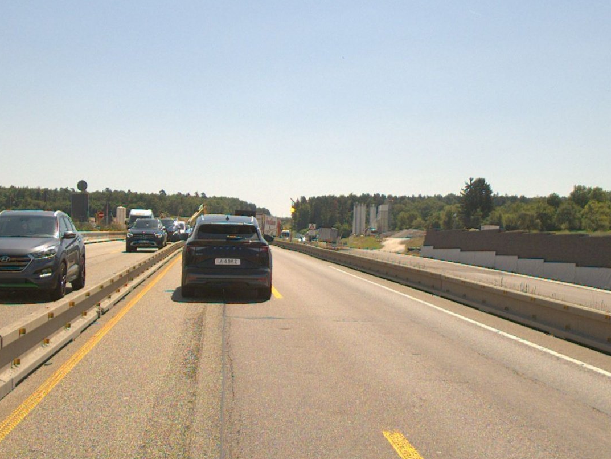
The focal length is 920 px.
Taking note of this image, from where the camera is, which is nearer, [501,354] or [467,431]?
[467,431]

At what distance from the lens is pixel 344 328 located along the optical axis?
44.6ft

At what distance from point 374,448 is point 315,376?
286 cm

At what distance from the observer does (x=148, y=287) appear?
20440mm

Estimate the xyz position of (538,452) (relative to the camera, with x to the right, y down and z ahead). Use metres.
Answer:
(1.59, 1.45, 6.43)

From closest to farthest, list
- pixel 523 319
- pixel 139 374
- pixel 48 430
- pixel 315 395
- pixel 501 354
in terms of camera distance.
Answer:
pixel 48 430, pixel 315 395, pixel 139 374, pixel 501 354, pixel 523 319

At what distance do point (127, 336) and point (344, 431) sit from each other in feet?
19.2

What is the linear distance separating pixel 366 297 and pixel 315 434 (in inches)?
506

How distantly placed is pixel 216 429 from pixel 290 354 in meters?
4.07

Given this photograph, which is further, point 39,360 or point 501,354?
point 501,354

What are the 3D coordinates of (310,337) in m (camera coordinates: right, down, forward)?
(0.05, 1.38, 12.36)

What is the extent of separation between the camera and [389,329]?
13706 millimetres

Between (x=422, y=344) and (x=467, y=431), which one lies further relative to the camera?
(x=422, y=344)

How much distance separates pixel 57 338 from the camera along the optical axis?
418 inches

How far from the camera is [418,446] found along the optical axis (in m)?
6.33

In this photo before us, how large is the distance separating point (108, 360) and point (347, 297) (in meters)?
10.0

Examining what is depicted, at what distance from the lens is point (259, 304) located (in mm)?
17114

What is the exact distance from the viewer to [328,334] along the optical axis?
1262 centimetres

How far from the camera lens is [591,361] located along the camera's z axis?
11252 millimetres

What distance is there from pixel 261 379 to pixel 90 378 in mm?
1649

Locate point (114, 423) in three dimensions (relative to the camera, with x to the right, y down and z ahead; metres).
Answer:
(-1.44, 1.38, 6.84)

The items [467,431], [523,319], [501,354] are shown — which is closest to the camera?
[467,431]

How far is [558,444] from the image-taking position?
22.3 ft
